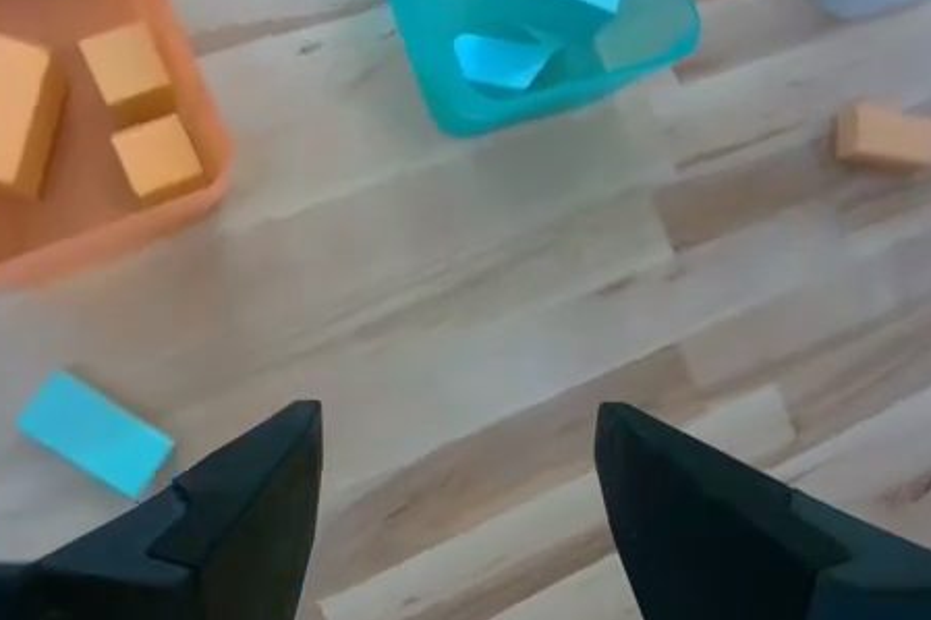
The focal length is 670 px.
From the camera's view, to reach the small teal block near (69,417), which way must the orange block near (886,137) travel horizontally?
left

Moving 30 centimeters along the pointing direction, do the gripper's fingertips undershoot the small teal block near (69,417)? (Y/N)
N

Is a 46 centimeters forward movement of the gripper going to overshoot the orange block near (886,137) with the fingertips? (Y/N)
Y

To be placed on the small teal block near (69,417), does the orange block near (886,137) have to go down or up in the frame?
down

